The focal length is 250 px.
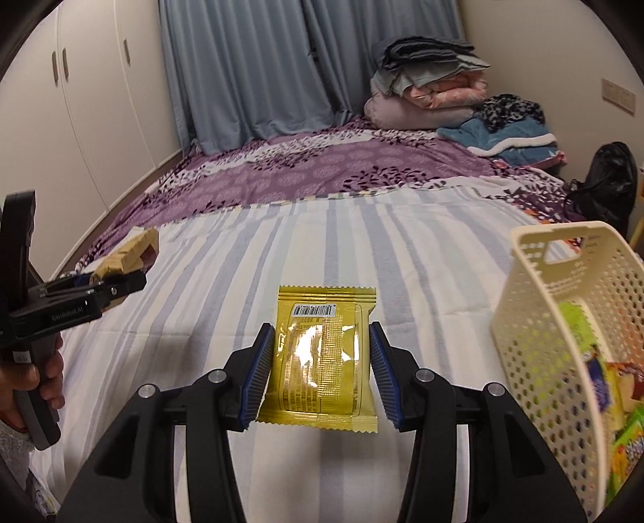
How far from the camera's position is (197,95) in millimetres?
1078

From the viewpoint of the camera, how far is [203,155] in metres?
1.34

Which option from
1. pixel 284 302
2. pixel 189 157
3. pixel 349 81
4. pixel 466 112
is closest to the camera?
pixel 284 302

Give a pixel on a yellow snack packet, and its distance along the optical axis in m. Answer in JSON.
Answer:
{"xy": [324, 356], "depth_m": 0.106}

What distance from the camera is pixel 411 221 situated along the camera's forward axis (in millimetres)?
381

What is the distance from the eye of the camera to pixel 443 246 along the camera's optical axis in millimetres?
310

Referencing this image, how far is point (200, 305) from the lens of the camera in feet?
1.00

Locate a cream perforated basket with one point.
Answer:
(535, 322)

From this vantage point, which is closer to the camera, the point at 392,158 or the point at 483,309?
the point at 483,309

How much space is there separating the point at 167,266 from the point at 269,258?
223 mm

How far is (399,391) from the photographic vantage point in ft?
0.23

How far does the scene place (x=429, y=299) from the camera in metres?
0.24

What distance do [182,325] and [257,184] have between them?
62.4cm

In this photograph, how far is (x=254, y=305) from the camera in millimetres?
289

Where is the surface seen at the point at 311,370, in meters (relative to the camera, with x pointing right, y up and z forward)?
(-0.004, -0.046, 0.102)

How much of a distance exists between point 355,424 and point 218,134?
157.3 cm

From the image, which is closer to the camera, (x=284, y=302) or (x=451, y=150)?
(x=284, y=302)

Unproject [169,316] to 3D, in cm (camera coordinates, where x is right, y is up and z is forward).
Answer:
(-21.4, -7.2, 29.7)

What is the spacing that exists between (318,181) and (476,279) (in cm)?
59.3
